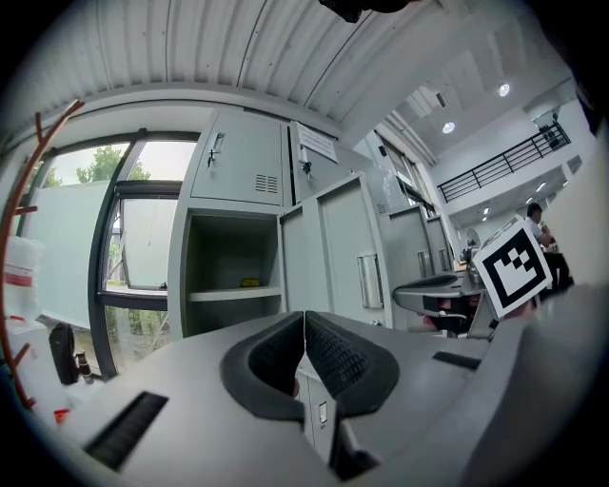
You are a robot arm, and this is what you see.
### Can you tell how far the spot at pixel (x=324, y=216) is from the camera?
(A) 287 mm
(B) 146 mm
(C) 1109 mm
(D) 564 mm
A

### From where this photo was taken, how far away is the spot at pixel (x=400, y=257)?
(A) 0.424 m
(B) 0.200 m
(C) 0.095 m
A

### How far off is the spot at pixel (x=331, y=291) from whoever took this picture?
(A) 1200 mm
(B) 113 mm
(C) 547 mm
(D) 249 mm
D

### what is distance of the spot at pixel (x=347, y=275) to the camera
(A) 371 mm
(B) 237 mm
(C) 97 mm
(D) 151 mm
B

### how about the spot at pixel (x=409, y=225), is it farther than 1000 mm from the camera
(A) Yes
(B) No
B

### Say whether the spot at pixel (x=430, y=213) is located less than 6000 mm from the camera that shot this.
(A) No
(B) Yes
B

